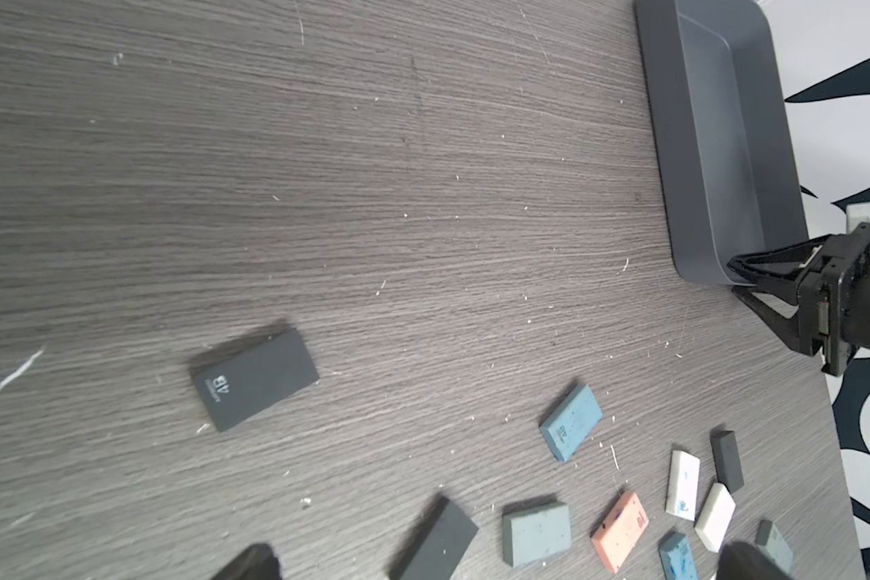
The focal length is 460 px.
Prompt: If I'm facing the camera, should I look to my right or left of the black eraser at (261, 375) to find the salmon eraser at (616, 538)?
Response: left

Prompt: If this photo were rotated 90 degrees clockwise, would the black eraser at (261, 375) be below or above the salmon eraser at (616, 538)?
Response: above

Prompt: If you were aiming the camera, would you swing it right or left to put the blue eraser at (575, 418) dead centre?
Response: right

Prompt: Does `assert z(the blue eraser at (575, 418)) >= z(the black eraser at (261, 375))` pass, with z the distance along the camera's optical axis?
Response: yes

